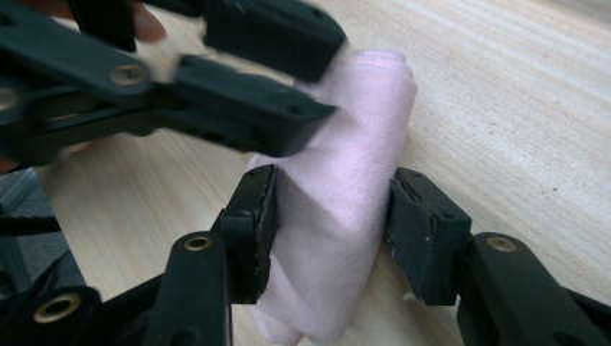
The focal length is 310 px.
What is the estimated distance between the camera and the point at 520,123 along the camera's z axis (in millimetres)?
106

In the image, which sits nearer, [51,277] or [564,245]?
[564,245]

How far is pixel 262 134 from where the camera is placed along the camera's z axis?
0.273 ft

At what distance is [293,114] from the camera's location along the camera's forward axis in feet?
0.257

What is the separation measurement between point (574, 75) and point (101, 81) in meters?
0.139

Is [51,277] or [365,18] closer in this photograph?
[365,18]

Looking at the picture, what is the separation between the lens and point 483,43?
116 mm

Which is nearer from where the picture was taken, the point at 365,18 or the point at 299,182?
the point at 299,182

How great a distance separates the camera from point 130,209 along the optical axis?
0.154 metres

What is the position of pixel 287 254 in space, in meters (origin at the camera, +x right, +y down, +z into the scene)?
(-0.005, 0.023, 0.091)

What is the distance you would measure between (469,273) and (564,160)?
66 mm

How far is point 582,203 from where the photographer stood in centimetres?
9.5

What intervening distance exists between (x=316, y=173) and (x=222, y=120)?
0.029 m

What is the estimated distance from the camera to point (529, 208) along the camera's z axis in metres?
0.099

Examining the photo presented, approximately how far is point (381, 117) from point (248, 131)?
1.39 inches

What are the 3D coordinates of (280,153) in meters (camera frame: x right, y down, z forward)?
(-0.007, -0.006, 0.088)

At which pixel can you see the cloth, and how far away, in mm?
(353,144), 83 mm

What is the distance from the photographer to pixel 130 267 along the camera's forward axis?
5.73 inches
